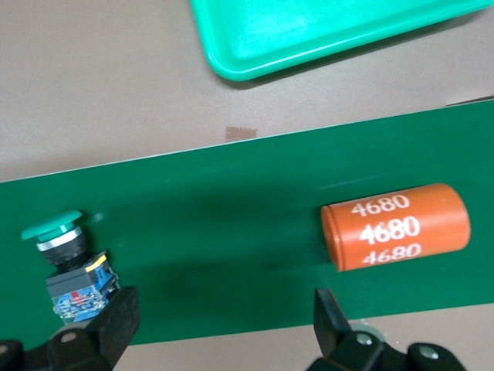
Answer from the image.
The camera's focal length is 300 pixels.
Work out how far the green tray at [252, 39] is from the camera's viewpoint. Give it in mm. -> It's about 267mm away.
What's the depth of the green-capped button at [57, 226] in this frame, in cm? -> It's 20.5cm away.
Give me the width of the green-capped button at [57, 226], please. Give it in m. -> I'd put it at 0.014m.
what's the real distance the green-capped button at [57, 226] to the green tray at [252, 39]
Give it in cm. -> They're about 21.9cm apart.
